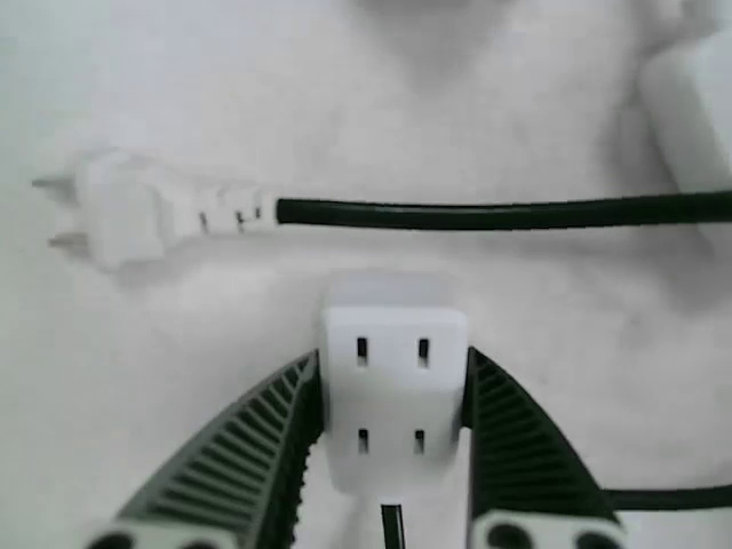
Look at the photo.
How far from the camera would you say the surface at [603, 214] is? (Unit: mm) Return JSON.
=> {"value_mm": 91}
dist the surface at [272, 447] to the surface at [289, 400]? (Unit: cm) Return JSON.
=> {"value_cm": 1.4}
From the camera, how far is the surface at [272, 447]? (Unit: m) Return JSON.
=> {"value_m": 0.094}
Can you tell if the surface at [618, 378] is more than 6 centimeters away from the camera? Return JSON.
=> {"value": true}
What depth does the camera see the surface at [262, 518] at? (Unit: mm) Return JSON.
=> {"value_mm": 80}
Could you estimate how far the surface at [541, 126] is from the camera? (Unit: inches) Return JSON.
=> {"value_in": 3.7}
